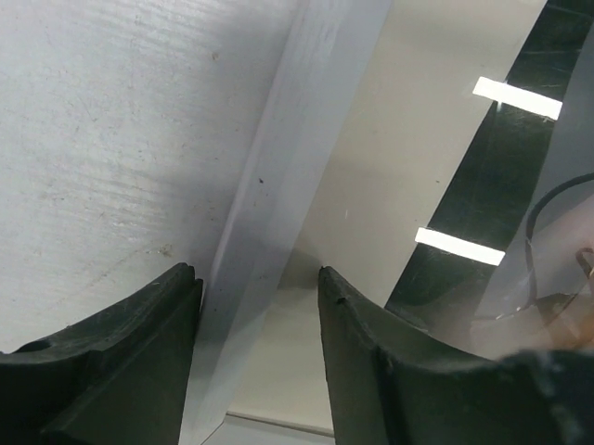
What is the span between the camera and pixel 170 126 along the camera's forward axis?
132 millimetres

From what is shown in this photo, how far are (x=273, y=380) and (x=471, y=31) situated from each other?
0.152 m

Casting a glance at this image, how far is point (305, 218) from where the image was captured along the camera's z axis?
147 millimetres

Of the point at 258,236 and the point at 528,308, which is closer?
the point at 258,236

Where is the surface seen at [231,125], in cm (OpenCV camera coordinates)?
(-2.2, -3.3, 13.4)

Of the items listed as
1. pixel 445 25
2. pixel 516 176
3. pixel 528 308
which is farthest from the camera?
pixel 528 308

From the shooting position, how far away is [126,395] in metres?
0.069

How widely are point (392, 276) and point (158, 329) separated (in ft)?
0.327

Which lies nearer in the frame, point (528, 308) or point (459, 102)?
point (459, 102)

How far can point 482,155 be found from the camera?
0.146 metres

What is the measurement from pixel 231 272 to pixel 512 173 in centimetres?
10.8

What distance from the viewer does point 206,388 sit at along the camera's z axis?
166mm

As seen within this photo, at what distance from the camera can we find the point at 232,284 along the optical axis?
0.150 meters

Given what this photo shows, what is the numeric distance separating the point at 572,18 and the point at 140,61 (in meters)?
0.138

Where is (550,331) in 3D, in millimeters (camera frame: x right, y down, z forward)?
(109, 47, 178)

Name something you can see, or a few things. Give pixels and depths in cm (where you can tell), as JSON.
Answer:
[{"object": "shiny glass", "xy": [486, 176]}, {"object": "bare counter", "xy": [46, 139], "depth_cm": 12.8}]

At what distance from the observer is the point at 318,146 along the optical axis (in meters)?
0.137

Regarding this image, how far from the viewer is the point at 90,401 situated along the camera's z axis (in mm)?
56
